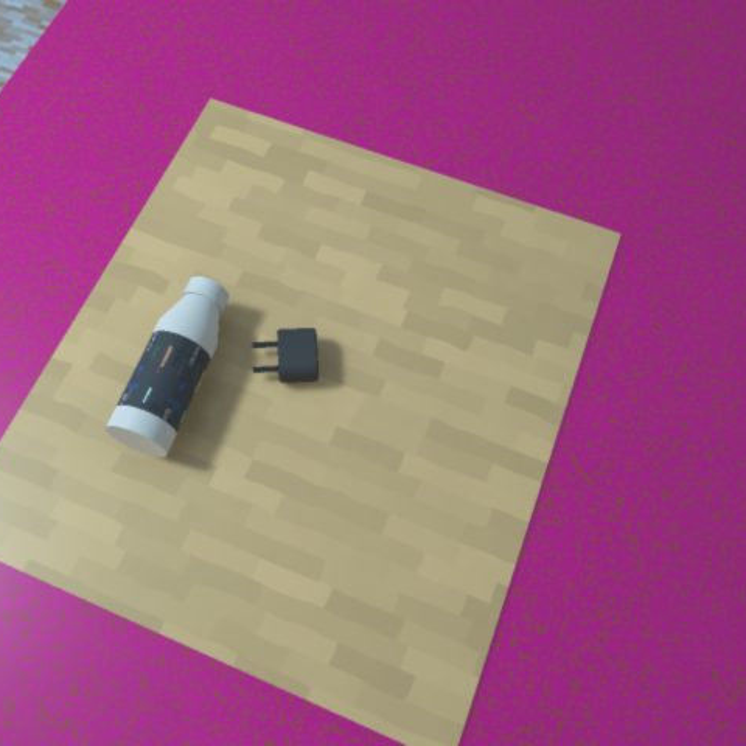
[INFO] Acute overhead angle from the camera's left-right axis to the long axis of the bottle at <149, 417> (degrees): 72
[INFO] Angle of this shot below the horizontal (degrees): 65
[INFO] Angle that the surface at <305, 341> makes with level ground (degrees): 0
